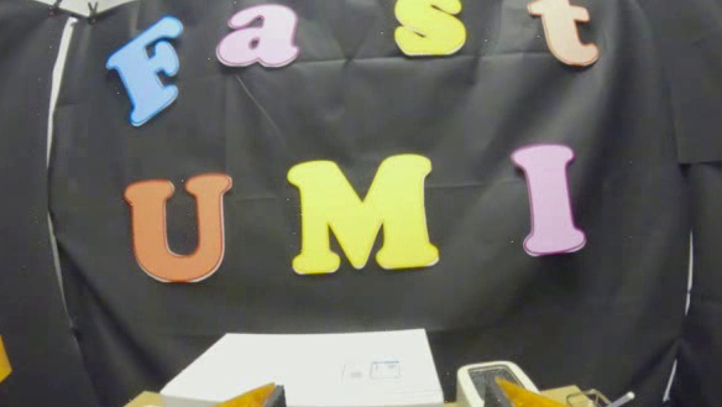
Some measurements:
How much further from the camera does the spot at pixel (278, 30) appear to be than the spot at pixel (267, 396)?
about 86.6 centimeters

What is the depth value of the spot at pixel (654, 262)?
about 82.6 centimeters

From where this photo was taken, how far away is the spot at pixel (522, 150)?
about 91.8 centimeters

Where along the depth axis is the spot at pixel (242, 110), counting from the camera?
about 98.9 centimeters

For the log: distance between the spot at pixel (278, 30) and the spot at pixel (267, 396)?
about 109.3 centimeters

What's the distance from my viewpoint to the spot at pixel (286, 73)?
about 98.8 centimeters

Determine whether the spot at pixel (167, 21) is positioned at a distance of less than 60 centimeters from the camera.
no

